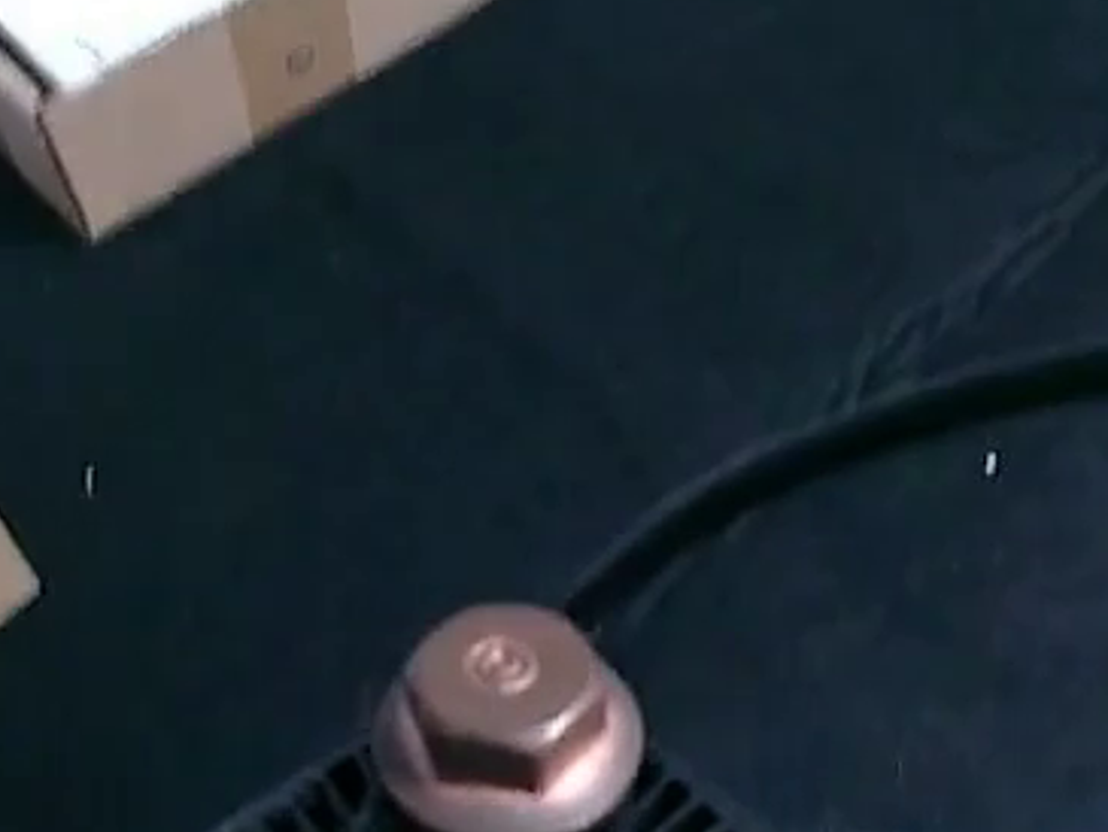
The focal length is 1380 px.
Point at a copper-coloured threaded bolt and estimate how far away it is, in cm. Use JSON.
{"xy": [508, 727], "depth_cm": 10.8}
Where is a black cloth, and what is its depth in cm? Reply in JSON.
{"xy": [818, 129], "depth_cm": 39.2}
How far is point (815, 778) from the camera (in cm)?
30.2
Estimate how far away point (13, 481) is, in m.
0.335
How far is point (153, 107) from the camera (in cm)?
35.7
